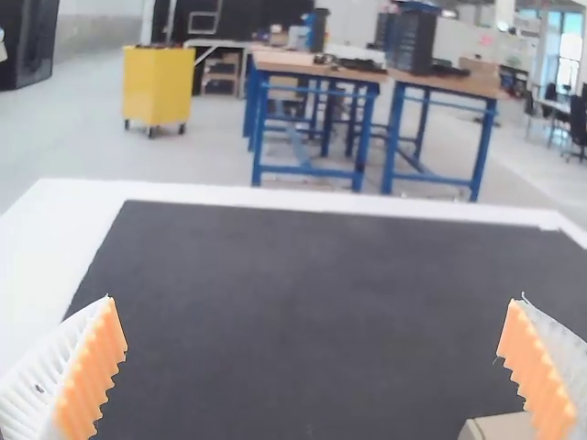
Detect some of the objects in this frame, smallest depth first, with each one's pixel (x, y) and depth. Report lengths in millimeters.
1. blue workbench: [309, 69]; 2915 mm
2. black storage cabinet: [412, 33]; 2976 mm
3. blue workbench: [407, 86]; 3162 mm
4. cardboard box: [484, 71]; 3342 mm
5. yellow cart: [158, 82]; 4179 mm
6. cardboard box: [280, 39]; 5126 mm
7. black chair: [529, 109]; 7081 mm
8. black chair: [550, 93]; 7108 mm

